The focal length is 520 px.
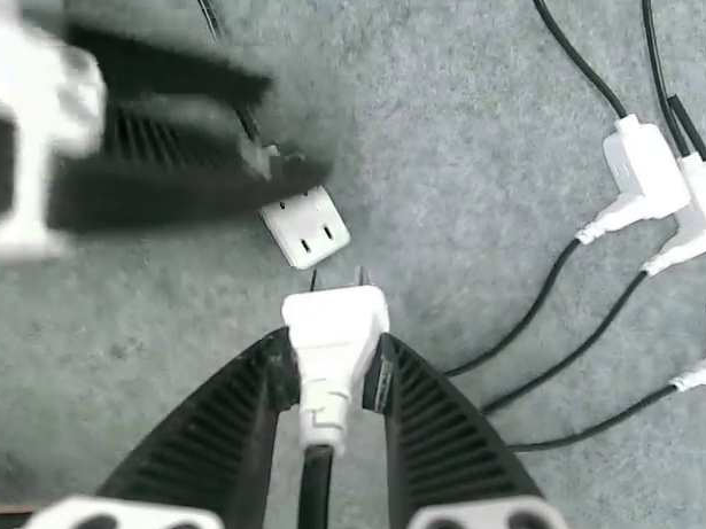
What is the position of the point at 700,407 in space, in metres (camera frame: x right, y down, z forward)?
(0.230, 0.095, 0.338)

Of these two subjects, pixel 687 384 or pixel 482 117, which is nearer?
pixel 482 117

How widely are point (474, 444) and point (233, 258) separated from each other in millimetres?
182

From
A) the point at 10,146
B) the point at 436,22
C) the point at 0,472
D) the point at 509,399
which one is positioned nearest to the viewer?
the point at 10,146

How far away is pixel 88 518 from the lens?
0.227 feet

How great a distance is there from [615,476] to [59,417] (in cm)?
31.7

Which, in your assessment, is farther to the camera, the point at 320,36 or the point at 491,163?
the point at 491,163

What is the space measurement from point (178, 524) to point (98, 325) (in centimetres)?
19.1

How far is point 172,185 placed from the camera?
4.05 inches

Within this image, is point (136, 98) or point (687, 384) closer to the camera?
point (136, 98)

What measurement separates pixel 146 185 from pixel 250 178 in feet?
0.088

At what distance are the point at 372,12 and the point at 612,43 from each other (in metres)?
0.145

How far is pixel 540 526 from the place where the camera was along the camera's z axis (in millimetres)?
71

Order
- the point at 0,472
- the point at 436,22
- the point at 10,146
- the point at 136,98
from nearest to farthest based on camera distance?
the point at 10,146 < the point at 136,98 < the point at 0,472 < the point at 436,22

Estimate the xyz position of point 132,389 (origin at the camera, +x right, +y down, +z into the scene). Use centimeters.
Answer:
(-10.2, 5.8, 24.2)

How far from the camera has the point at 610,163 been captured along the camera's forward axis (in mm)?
299

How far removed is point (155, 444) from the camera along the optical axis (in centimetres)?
8.5

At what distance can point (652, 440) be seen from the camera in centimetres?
32.9

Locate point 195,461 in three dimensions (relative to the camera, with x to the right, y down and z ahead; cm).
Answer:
(-2.5, 3.1, 8.3)

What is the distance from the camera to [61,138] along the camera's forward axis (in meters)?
0.089

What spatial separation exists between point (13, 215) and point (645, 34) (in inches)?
13.33

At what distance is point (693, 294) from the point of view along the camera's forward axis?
0.327 metres

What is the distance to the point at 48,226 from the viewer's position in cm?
9.3
